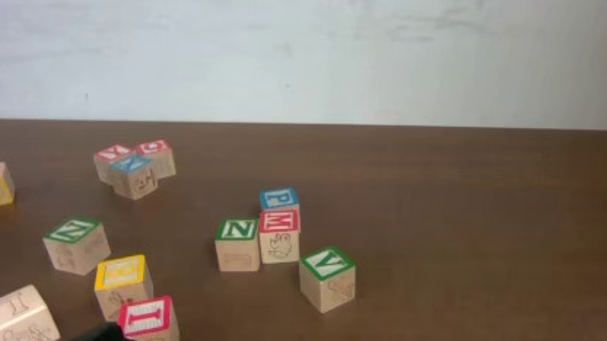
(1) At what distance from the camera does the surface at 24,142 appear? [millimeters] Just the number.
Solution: 617
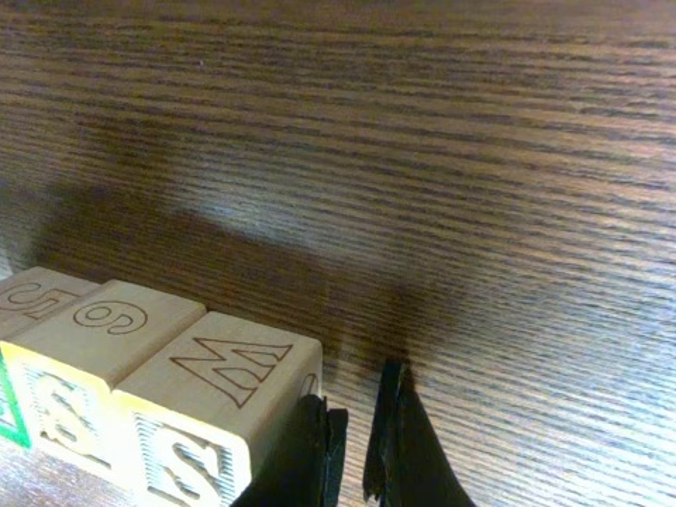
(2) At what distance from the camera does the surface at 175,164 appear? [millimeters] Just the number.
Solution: 97
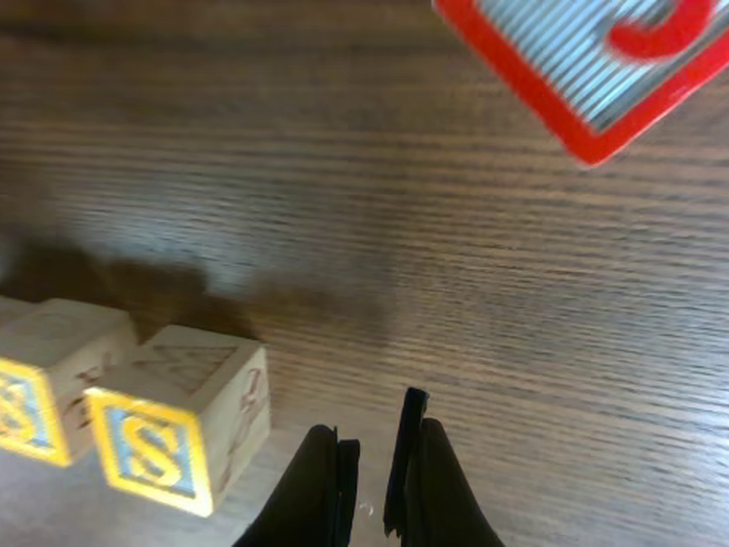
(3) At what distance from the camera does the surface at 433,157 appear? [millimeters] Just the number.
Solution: 97
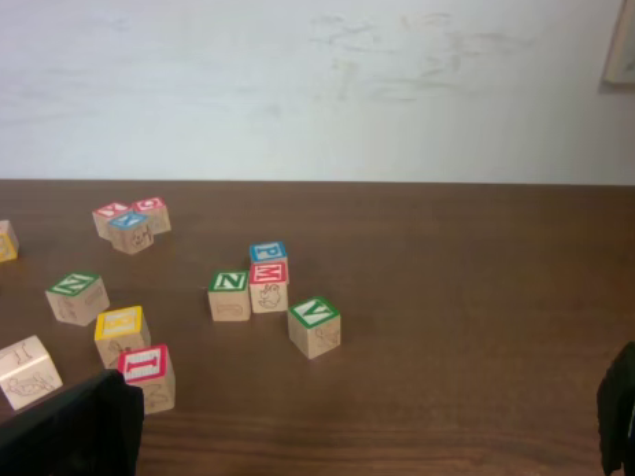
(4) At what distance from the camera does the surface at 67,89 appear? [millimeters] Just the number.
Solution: 585
